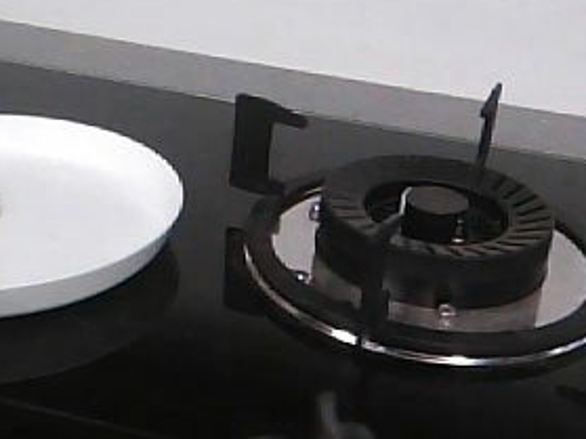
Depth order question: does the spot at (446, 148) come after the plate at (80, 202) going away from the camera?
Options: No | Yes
Yes

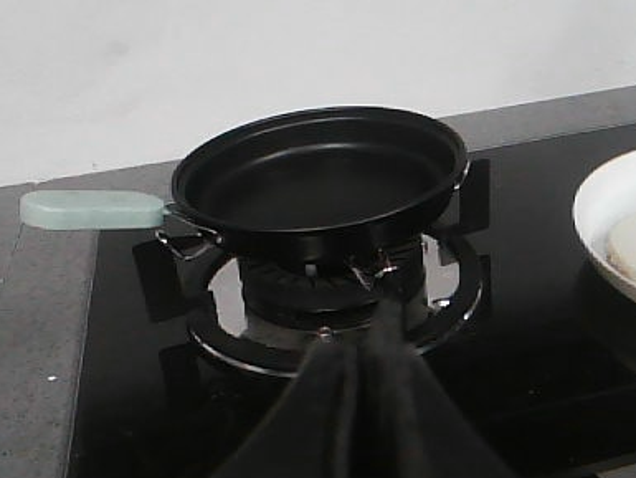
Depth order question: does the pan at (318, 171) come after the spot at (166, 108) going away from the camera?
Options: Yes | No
No

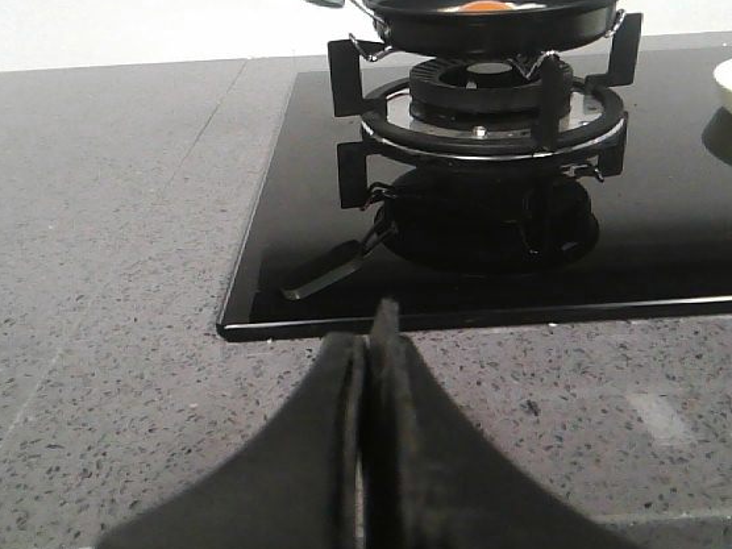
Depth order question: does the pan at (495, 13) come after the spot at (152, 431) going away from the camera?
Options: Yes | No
Yes

